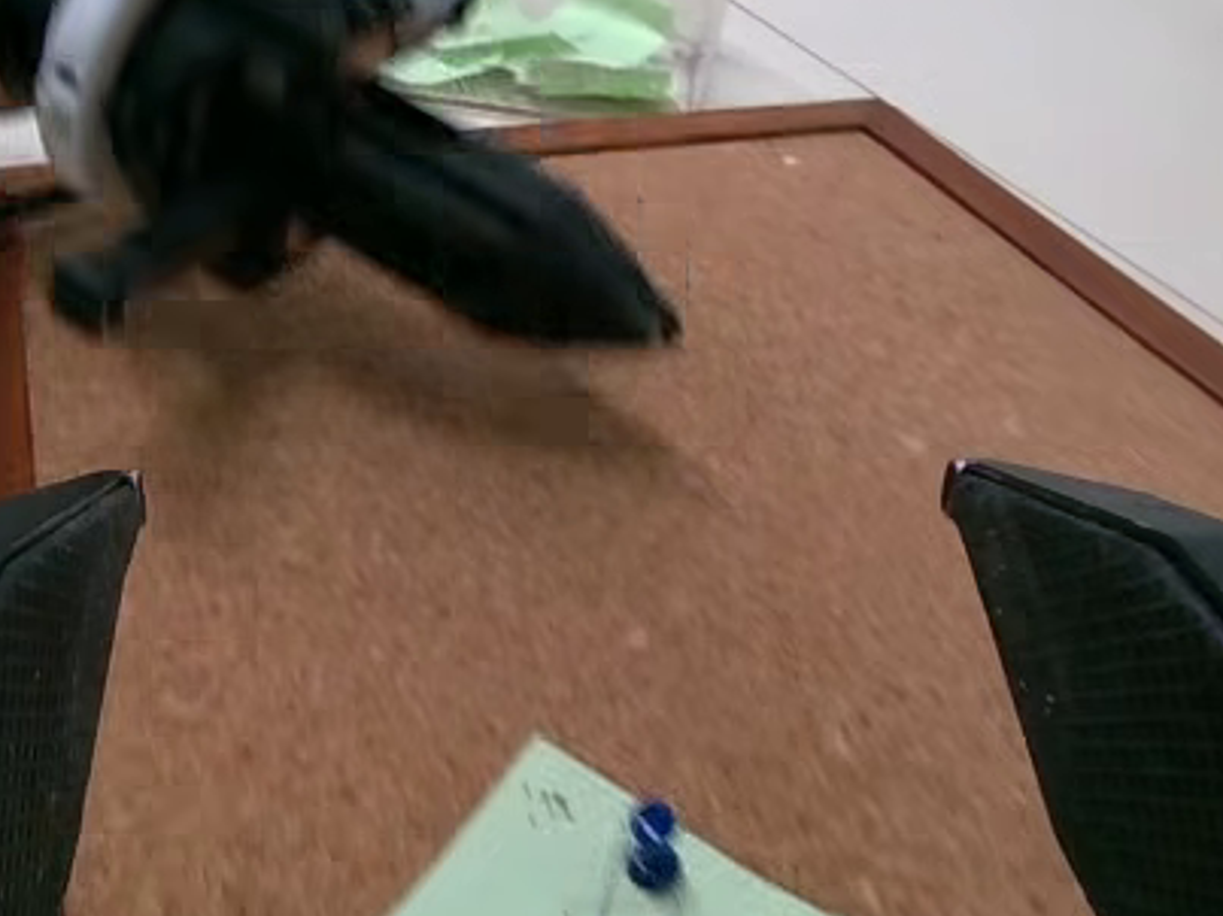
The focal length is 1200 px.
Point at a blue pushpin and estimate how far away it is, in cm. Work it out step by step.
Location: (650, 841)
Endpoints: (653, 799), (653, 893)
Size in the image = 893 - 799 = 94 px
Actual size ≈ 1.3 cm
Distance from the camera = focal length · actual size / size in the image = 1200 · 1.3 / 94 = 16.6 cm
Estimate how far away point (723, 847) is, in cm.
17.3
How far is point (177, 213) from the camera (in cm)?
20.3
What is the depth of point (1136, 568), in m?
0.077
